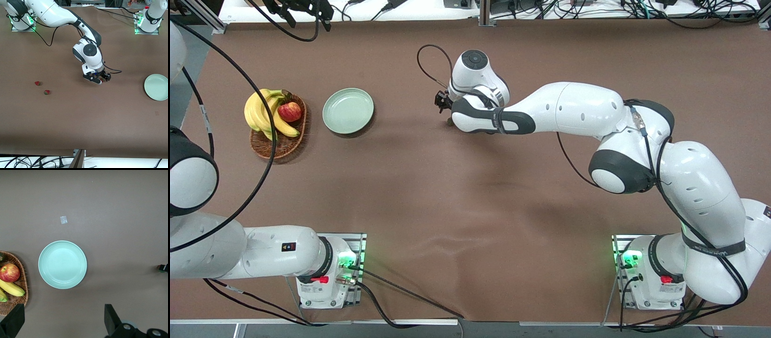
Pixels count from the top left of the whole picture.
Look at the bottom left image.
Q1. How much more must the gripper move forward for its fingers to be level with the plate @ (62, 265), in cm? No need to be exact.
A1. The along-axis distance from the fingertips to the plate @ (62, 265) works out to 40 cm.

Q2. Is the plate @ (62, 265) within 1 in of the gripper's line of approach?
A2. no

